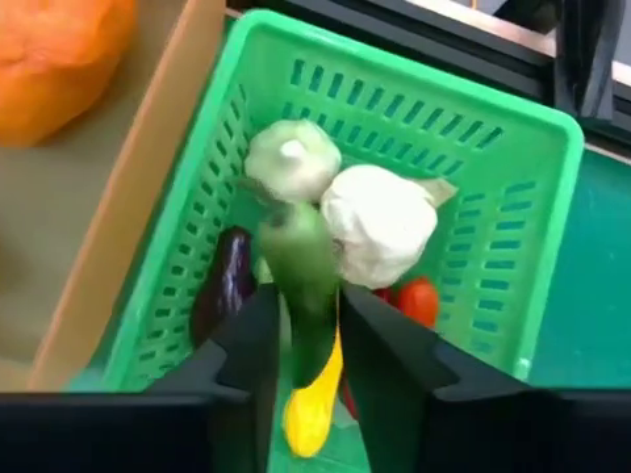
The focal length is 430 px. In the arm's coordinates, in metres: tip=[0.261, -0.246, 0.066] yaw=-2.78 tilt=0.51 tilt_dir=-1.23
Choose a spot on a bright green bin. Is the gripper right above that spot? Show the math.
Bright green bin: at (437, 132)
Spot straight below the gripper: (318, 306)
Error right in the picture: about 0.047 m
Error up in the picture: about 0.061 m
Picture right, in the arm's axes = (cos(yaw), sin(yaw)) = (cos(-2.78), sin(-2.78)) = (-0.935, -0.354)
Picture up, in the arm's axes = (-sin(yaw), cos(yaw)) = (0.354, -0.935)
Move = error right * picture right + error up * picture up = 0.047 * (-0.935, -0.354) + 0.061 * (0.354, -0.935) = (-0.022, -0.074) m
Target = tip + move = (0.261, -0.246) + (-0.022, -0.074) = (0.239, -0.320) m
Distance to move = sqrt((-0.022)^2 + (-0.074)^2) = 0.077 m
Lined up (within 0.02 m)? 0.077 >= 0.02, so no
